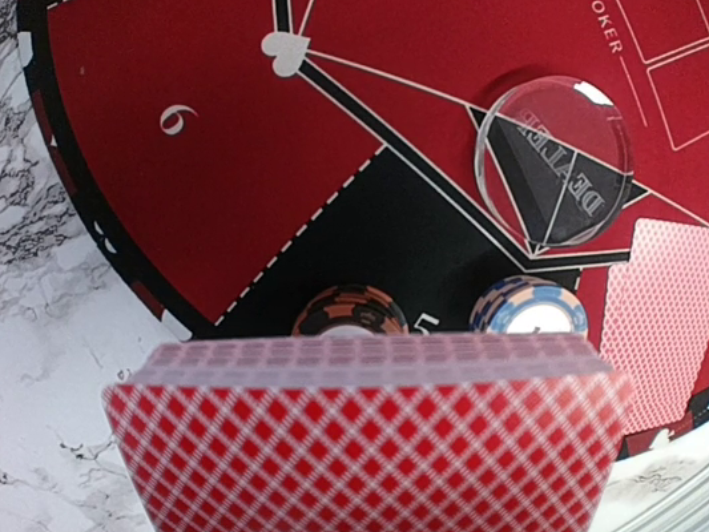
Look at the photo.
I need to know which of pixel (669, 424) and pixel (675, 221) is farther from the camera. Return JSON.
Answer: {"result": "pixel (669, 424)"}
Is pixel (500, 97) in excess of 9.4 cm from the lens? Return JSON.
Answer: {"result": true}
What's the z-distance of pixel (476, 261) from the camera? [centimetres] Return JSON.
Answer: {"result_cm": 15.6}
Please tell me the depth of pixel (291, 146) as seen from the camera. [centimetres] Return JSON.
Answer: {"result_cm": 14.5}
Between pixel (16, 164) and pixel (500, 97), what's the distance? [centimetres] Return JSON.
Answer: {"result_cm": 18.6}
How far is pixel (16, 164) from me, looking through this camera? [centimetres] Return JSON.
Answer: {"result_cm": 14.3}
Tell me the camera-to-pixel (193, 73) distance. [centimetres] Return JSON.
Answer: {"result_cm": 13.7}
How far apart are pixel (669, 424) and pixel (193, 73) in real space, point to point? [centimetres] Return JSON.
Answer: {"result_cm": 26.5}
